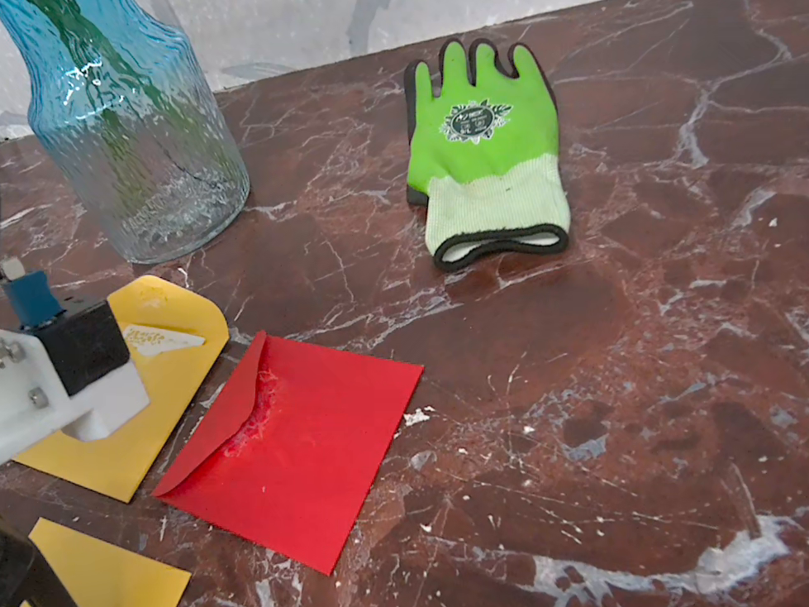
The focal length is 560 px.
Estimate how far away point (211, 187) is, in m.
0.41
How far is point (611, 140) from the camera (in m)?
0.35
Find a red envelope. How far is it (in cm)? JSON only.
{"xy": [273, 471], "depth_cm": 27.7}
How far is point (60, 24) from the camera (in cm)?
34.0
